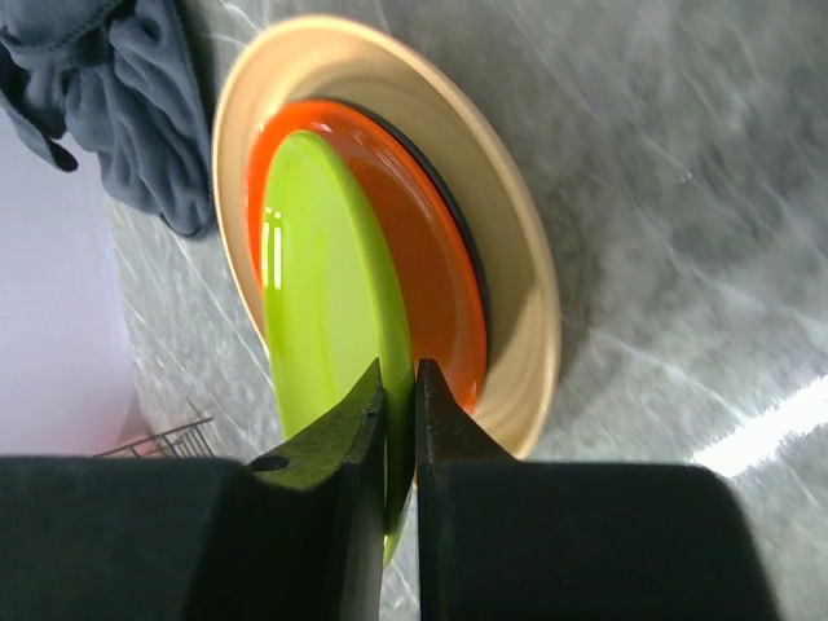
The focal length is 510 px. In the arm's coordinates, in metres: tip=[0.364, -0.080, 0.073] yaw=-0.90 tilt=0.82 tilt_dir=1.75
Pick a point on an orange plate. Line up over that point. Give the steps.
Orange plate: pixel (441, 294)
Going straight down, the gripper lands at: (475, 328)
Error right in the picture: about -0.014 m
Error up in the picture: about 0.008 m
Picture right, in the arm's axes = (cos(yaw), sin(yaw)) = (cos(-0.90), sin(-0.90)) = (0.622, -0.783)
Picture up, in the arm's axes = (-sin(yaw), cos(yaw)) = (0.783, 0.622)
Move = error right * picture right + error up * picture up = -0.014 * (0.622, -0.783) + 0.008 * (0.783, 0.622) = (-0.002, 0.016) m
New position = tip + move = (0.364, -0.080) + (-0.002, 0.016) = (0.362, -0.064) m
Length of the move = sqrt((-0.002)^2 + 0.016^2) = 0.016 m
Already lined up (within 0.02 m)? 0.016 < 0.02, so yes
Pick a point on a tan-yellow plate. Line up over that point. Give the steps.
Tan-yellow plate: pixel (305, 57)
Going straight down, the gripper lands at: (475, 328)
Error right in the picture: about -0.094 m
Error up in the picture: about 0.077 m
Picture right, in the arm's axes = (cos(yaw), sin(yaw)) = (cos(-0.90), sin(-0.90)) = (0.622, -0.783)
Picture up, in the arm's axes = (-sin(yaw), cos(yaw)) = (0.783, 0.622)
Move = error right * picture right + error up * picture up = -0.094 * (0.622, -0.783) + 0.077 * (0.783, 0.622) = (0.002, 0.121) m
New position = tip + move = (0.364, -0.080) + (0.002, 0.121) = (0.366, 0.041) m
Length of the move = sqrt(0.002^2 + 0.121^2) = 0.121 m
Already lined up (within 0.02 m)? 0.121 >= 0.02, so no
